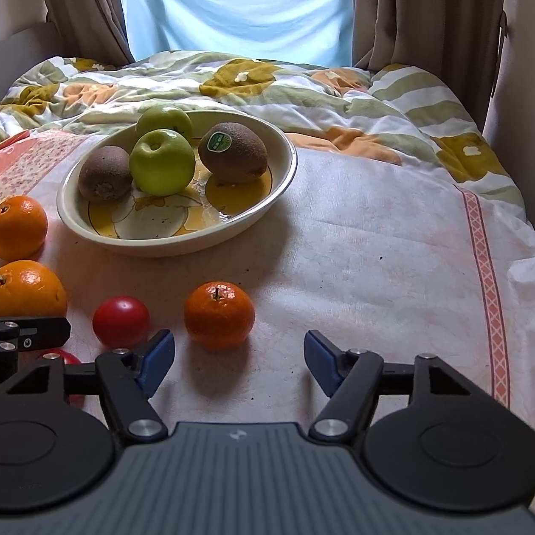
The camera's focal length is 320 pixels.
I need to know which is nearer the camera, the small mandarin or the white cloth. Use a full sentence.
When the small mandarin and the white cloth are compared by distance to the camera, the closer is the small mandarin.
Give me the width of the small mandarin, please. Use m. Use a full sentence.
Width-wise, the small mandarin comes in at 0.037 m.
